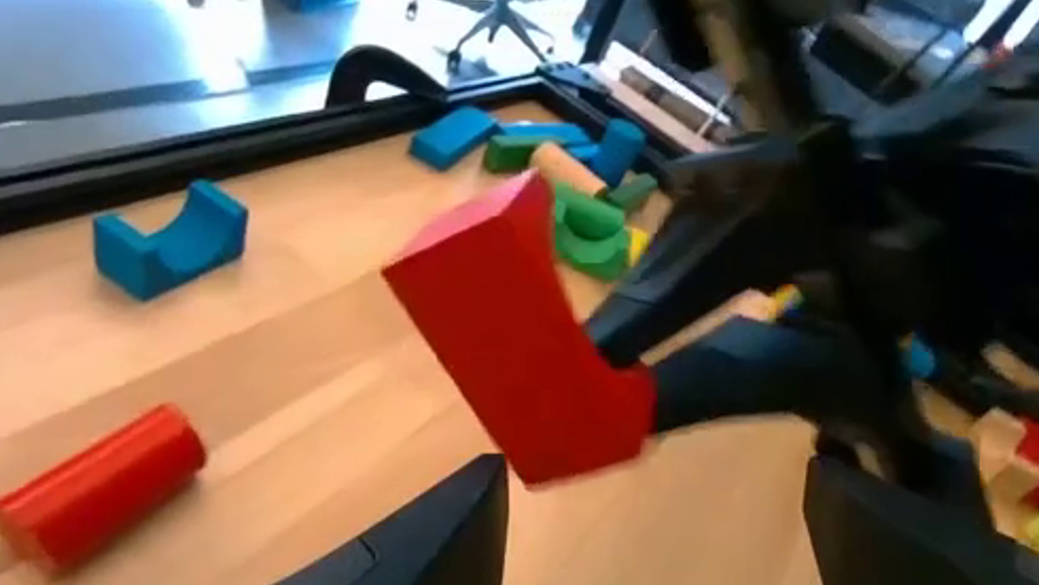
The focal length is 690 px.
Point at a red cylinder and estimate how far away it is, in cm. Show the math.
Position in the image: (98, 482)
Edges: (79, 452), (127, 533)
Apparent size = √((127 - 79)² + (533 - 452)²) = 94 px
Real size ≈ 3.1 cm
Depth = focal length · real size / apparent size = 690 · 3.1 / 94 = 22.8 cm
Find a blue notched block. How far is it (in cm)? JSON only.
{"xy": [170, 238], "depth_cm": 32.3}
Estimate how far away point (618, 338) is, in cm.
16.0
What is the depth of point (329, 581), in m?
0.064
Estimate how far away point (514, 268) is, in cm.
12.9
